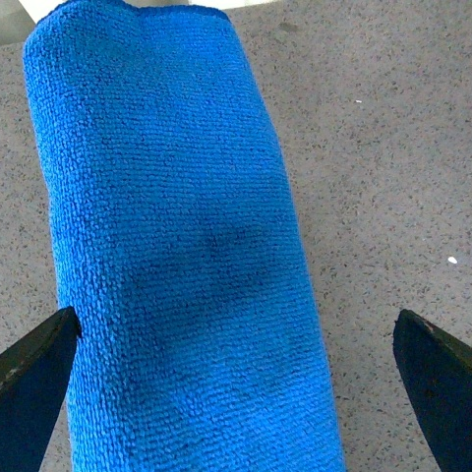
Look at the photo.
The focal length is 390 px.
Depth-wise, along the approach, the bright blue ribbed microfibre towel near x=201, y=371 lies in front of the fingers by 0.014 meters.
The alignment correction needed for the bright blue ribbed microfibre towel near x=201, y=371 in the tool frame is 0.007 meters to the left and 0.033 meters down.
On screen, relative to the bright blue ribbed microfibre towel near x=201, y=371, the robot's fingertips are higher.
